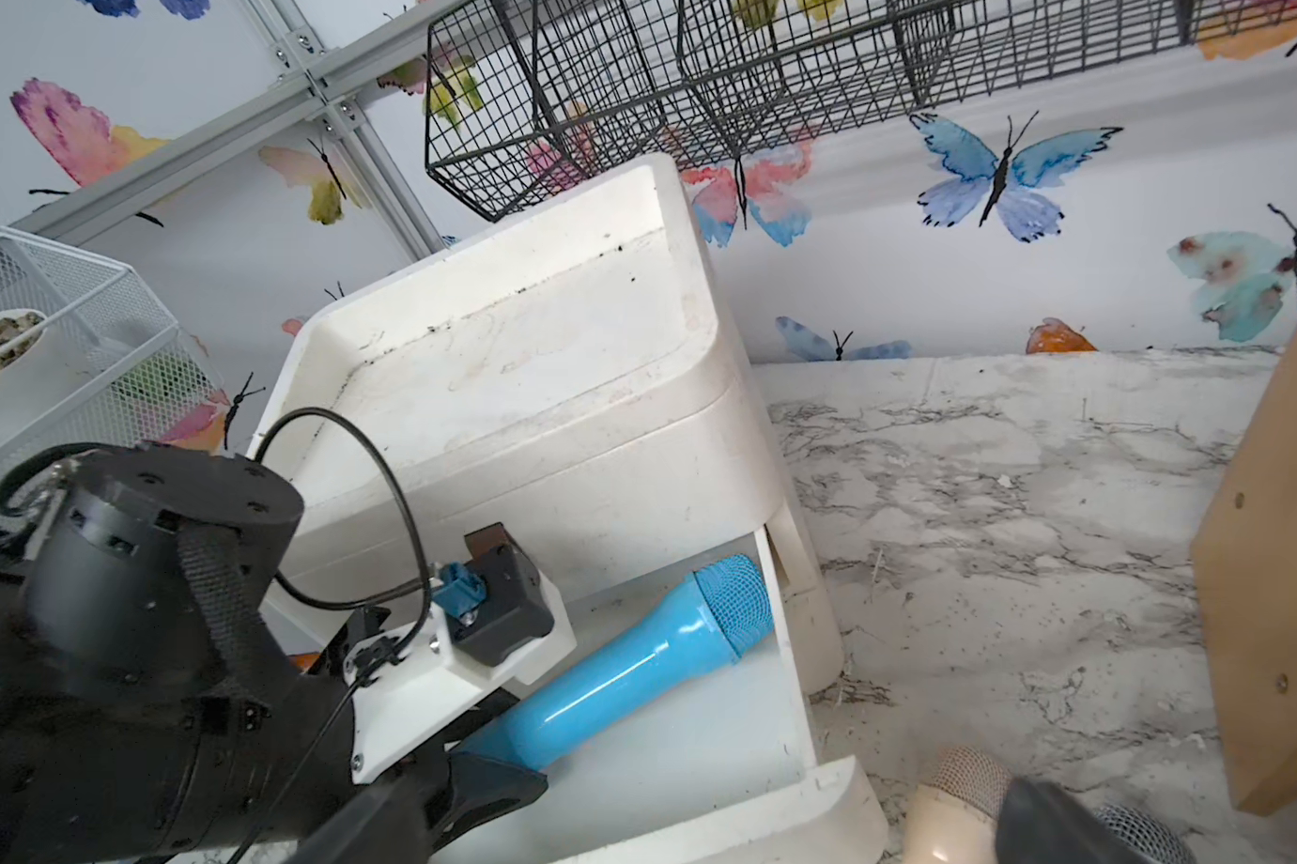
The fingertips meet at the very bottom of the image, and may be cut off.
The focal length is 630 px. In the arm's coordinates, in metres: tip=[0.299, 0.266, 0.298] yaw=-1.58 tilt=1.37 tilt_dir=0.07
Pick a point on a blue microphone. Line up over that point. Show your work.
Blue microphone: at (626, 658)
Going straight down, the gripper lands: below the picture
Offset right in the picture ~ -0.078 m
Offset up in the picture ~ 0.126 m
Picture right, in the arm's axes = (cos(yaw), sin(yaw)) = (cos(-1.58), sin(-1.58)) = (-0.009, -1.000)
Picture up, in the arm's axes = (-sin(yaw), cos(yaw)) = (1.000, -0.009)
Move = offset right * picture right + offset up * picture up = -0.078 * (-0.009, -1.000) + 0.126 * (1.000, -0.009) = (0.127, 0.077) m
Target = tip + move = (0.299, 0.266) + (0.127, 0.077) = (0.426, 0.343) m
Distance to move = sqrt(0.127**2 + 0.077**2) = 0.149 m
Lined up to begin with (within 0.02 m)? 0.149 >= 0.02, so no
